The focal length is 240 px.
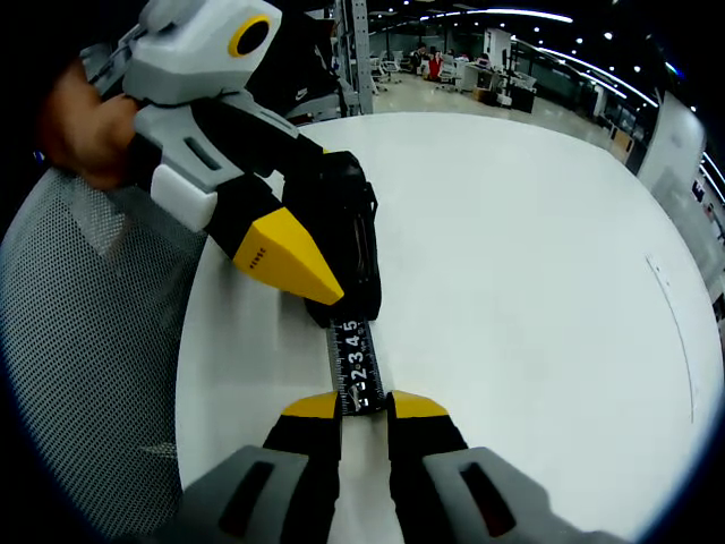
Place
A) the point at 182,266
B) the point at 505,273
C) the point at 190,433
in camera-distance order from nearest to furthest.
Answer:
the point at 190,433
the point at 505,273
the point at 182,266

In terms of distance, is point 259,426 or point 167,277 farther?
point 167,277

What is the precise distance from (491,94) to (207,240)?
4.623 metres

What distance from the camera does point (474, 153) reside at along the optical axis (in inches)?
11.27

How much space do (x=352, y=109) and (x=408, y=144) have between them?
0.662 metres

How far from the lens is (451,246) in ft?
0.612

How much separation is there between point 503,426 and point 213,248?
11.23 inches

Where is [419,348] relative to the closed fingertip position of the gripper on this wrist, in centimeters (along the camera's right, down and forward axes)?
(2.9, -2.0, 1.6)

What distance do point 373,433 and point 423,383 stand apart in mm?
41

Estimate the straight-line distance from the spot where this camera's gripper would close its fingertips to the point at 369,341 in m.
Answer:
0.028

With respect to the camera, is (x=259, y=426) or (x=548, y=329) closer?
(x=259, y=426)

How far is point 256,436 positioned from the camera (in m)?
0.113

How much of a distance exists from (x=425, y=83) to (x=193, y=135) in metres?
5.413

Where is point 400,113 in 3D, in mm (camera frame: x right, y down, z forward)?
(70, -335, 396)

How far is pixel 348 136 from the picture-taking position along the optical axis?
33.2 centimetres

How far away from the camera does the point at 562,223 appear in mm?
200

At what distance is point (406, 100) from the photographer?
2.746 meters

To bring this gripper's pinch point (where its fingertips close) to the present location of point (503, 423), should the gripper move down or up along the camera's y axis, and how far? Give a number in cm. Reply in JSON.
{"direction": "down", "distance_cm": 2.4}

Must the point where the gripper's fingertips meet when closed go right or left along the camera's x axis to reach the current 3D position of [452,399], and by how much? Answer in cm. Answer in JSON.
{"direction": "right", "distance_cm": 4.7}

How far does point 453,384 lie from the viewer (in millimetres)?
126

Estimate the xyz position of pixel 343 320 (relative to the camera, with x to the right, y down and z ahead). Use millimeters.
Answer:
(-13, 24, 141)

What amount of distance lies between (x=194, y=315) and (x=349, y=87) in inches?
39.60

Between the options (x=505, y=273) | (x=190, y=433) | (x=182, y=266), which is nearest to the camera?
(x=190, y=433)

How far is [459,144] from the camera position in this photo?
30.4 centimetres

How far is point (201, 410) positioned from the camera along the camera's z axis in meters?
0.120

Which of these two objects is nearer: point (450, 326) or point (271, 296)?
point (450, 326)

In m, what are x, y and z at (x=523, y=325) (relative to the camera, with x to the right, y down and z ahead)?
(0.113, 0.033, 0.142)
